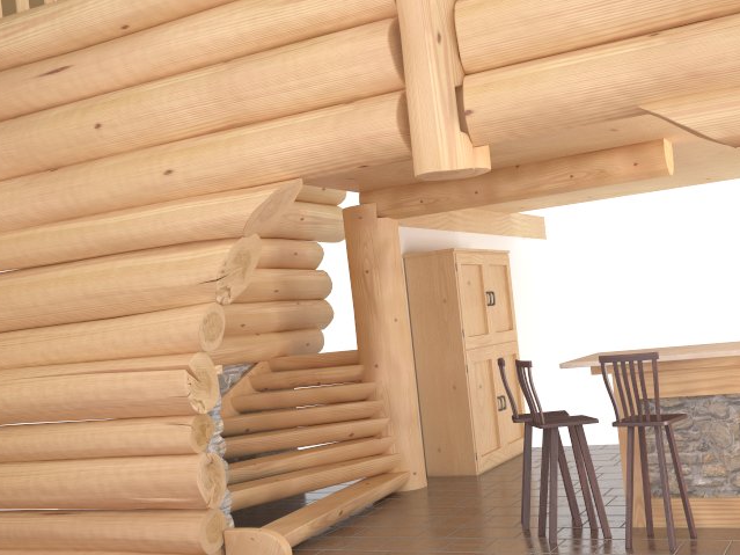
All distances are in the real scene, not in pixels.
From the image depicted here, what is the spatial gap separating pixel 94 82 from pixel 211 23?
3.77ft

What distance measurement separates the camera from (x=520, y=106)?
20.7 feet

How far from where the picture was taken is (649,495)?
24.0 feet

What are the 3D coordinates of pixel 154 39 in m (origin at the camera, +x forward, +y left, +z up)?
(7.55, 1.58, 1.74)

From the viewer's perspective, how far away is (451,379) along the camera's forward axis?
10952 mm

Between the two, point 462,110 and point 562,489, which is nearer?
point 462,110

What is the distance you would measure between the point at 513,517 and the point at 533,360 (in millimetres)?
6676

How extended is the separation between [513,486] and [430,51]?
497cm

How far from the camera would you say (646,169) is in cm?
931

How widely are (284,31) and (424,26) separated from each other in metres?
1.14

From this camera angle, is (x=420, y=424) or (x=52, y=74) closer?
(x=52, y=74)

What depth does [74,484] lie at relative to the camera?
781 centimetres

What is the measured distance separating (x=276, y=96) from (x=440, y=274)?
433 cm

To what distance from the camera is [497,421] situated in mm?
11560

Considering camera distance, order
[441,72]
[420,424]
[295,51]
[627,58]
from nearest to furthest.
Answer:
[627,58]
[441,72]
[295,51]
[420,424]

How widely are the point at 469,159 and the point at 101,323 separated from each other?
3258mm

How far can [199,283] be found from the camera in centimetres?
743

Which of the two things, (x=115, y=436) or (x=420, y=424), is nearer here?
(x=115, y=436)

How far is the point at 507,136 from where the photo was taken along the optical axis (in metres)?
6.47

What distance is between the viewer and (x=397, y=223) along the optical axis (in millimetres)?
10638

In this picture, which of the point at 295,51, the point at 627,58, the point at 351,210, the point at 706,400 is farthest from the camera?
the point at 351,210

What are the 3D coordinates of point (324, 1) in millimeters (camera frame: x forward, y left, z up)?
(6925, 305, 1827)

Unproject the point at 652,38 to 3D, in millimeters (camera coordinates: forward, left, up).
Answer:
(6024, -1593, 1345)
